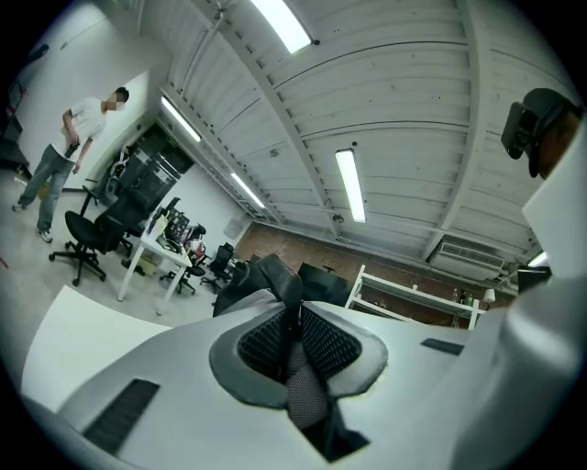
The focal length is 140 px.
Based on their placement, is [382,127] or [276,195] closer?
[382,127]

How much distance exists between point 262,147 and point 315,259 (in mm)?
2814

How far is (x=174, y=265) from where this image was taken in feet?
8.490

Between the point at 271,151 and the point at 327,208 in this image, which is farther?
the point at 327,208

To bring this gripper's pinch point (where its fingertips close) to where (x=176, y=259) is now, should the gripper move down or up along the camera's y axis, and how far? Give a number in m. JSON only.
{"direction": "down", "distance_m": 0.208}

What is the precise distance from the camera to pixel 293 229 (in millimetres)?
4229

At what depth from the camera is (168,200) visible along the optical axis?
10.456 ft

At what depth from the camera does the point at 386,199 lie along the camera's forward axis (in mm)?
1936

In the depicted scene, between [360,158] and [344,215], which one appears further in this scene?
[344,215]

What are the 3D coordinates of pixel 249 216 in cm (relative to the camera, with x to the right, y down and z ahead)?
(-168.9, -70.9, 511.0)

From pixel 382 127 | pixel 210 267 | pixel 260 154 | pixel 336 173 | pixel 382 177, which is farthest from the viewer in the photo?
pixel 210 267

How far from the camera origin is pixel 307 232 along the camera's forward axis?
3.954 metres

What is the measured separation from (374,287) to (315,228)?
2244 mm

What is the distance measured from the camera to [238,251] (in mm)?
5058

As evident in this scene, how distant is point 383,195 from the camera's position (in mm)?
1911

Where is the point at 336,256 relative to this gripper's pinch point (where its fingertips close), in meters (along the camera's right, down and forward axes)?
(1.005, 0.476, 3.187)

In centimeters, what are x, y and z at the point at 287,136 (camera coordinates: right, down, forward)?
(-9.4, -132.5, 164.3)

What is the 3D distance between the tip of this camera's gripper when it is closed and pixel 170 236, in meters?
1.780

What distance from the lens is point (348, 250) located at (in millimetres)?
3249

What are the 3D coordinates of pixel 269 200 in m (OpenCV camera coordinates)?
(-0.795, -1.077, 4.256)

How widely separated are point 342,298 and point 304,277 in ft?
3.007

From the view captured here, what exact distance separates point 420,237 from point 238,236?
5277 mm

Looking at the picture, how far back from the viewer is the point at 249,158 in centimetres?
283.6

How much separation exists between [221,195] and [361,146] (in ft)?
14.253

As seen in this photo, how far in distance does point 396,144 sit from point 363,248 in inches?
89.34

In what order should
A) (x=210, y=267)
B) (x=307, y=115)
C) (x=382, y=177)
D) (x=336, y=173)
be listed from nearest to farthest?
(x=307, y=115)
(x=382, y=177)
(x=336, y=173)
(x=210, y=267)

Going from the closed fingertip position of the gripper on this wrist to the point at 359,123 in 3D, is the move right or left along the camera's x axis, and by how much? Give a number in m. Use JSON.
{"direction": "right", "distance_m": 0.714}
